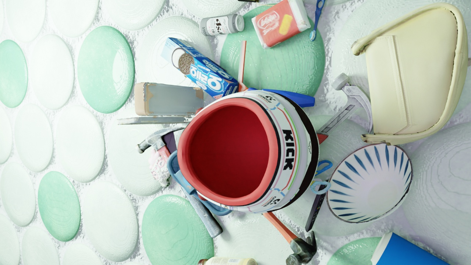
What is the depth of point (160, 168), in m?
0.95
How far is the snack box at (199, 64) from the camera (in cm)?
85.5
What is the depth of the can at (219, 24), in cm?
81.8
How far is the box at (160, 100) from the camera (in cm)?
82.3
